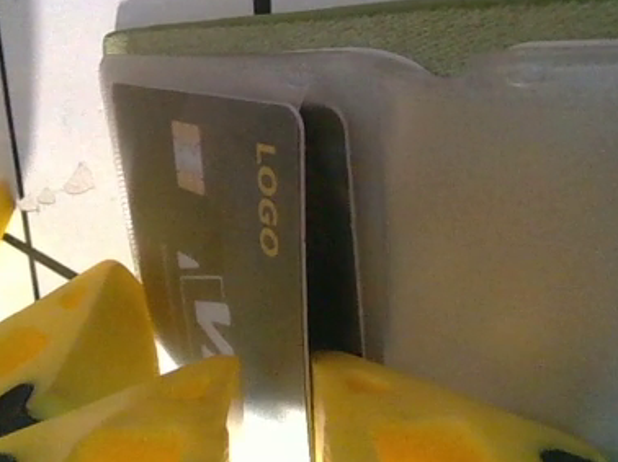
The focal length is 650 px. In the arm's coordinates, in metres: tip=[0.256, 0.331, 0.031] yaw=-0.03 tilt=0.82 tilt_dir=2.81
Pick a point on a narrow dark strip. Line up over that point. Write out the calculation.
Narrow dark strip: pixel (332, 222)
Spot straight below the gripper: (298, 370)
Error right in the picture ~ 0.002 m
Error up in the picture ~ 0.023 m
Picture right, in the arm's axes = (cos(yaw), sin(yaw)) = (cos(-0.03), sin(-0.03)) = (1.000, -0.030)
Picture up, in the arm's axes = (-sin(yaw), cos(yaw)) = (0.030, 1.000)
Move = error right * picture right + error up * picture up = 0.002 * (1.000, -0.030) + 0.023 * (0.030, 1.000) = (0.003, 0.023) m
New position = tip + move = (0.256, 0.331) + (0.003, 0.023) = (0.259, 0.354) m
Distance to move = sqrt(0.003**2 + 0.023**2) = 0.023 m
Lined up before moving (within 0.02 m)? 0.023 >= 0.02, so no
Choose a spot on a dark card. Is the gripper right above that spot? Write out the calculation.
Dark card: pixel (226, 240)
Spot straight below the gripper: (298, 370)
Error right in the picture ~ -0.015 m
Error up in the picture ~ 0.018 m
Picture right, in the arm's axes = (cos(yaw), sin(yaw)) = (cos(-0.03), sin(-0.03)) = (1.000, -0.030)
Picture up, in the arm's axes = (-sin(yaw), cos(yaw)) = (0.030, 1.000)
Move = error right * picture right + error up * picture up = -0.015 * (1.000, -0.030) + 0.018 * (0.030, 1.000) = (-0.014, 0.018) m
New position = tip + move = (0.256, 0.331) + (-0.014, 0.018) = (0.242, 0.349) m
Distance to move = sqrt((-0.014)**2 + 0.018**2) = 0.023 m
Lined up (within 0.02 m)? 0.023 >= 0.02, so no
